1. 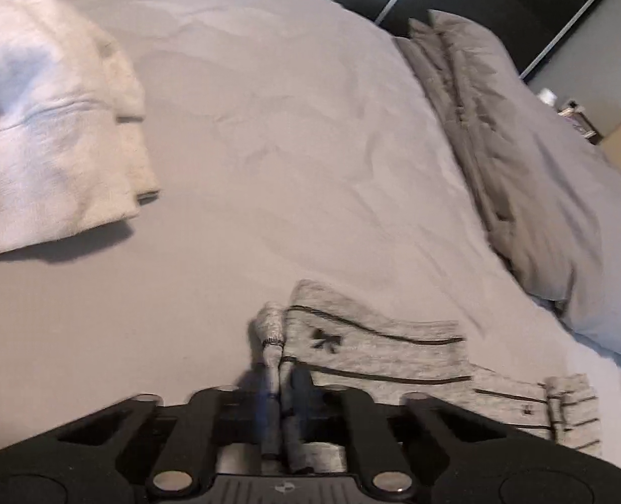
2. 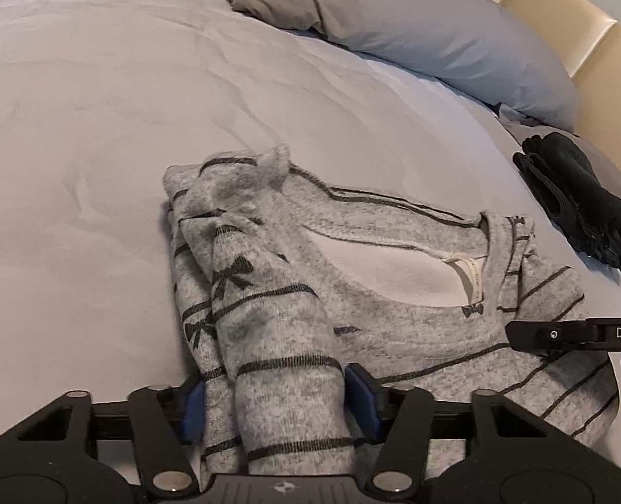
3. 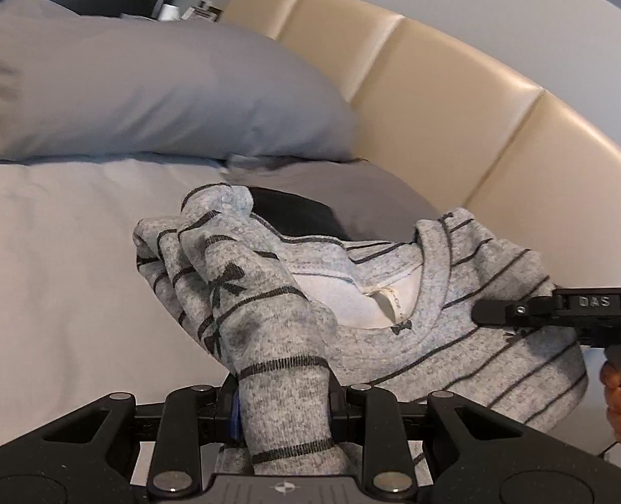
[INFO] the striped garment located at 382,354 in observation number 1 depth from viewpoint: 19.6 cm
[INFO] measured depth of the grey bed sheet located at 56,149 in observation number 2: 19.2 cm
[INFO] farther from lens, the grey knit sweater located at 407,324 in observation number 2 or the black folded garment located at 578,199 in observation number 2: the black folded garment
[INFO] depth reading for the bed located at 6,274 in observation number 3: 27.5 cm
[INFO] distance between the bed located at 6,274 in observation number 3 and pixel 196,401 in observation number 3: 32.0 cm
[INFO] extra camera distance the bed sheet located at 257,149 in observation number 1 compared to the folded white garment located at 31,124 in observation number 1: 16.1 cm
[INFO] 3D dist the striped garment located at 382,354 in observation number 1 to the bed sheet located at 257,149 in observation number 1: 17.5 cm
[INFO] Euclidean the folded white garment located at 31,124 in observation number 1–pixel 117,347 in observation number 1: 10.3 cm
